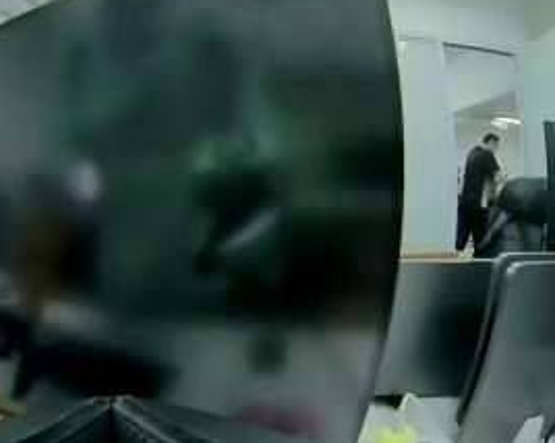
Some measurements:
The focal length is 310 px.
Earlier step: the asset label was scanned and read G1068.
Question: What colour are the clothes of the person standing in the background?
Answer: Black

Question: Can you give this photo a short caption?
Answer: Office view past a large dark glossy panel

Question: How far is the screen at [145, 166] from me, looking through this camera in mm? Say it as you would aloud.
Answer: One hundred seventy-five millimetres.

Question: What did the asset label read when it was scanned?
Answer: G1068

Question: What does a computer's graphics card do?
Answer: It processes and produces the images that are shown on the display.

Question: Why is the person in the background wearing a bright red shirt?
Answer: The person's shirt is actually black or very dark, not bright red.

